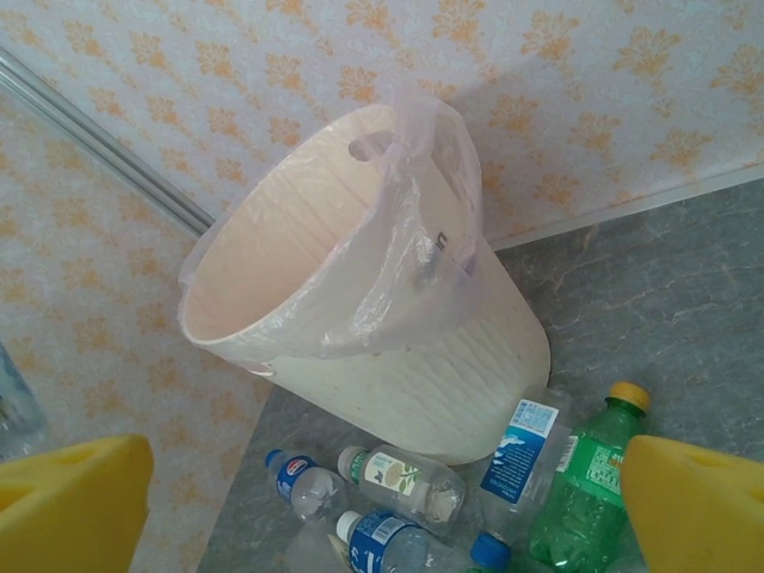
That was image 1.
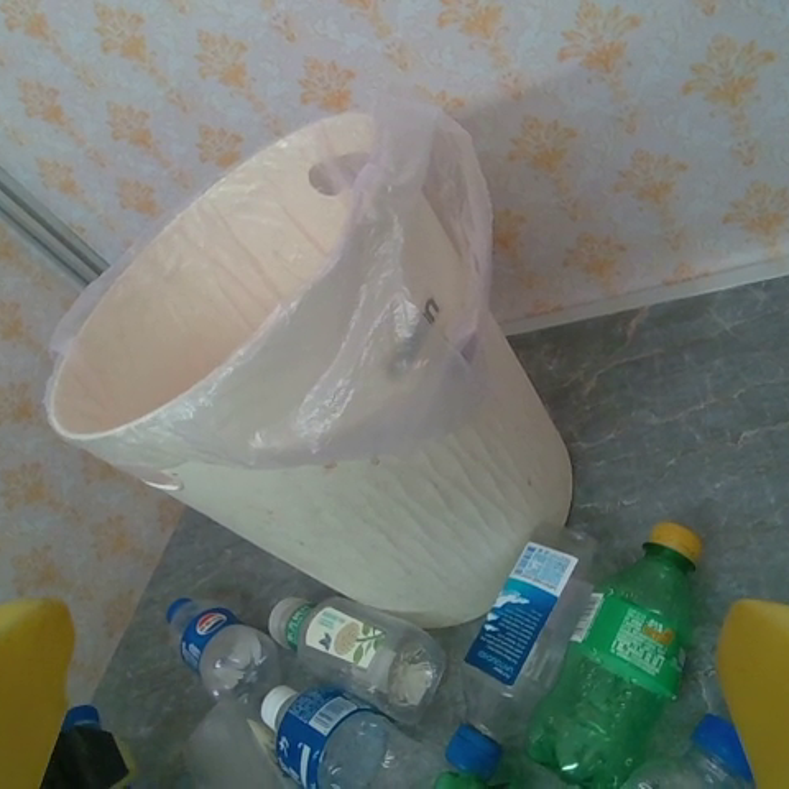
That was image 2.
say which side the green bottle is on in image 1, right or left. Right
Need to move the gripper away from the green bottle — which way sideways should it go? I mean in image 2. Left
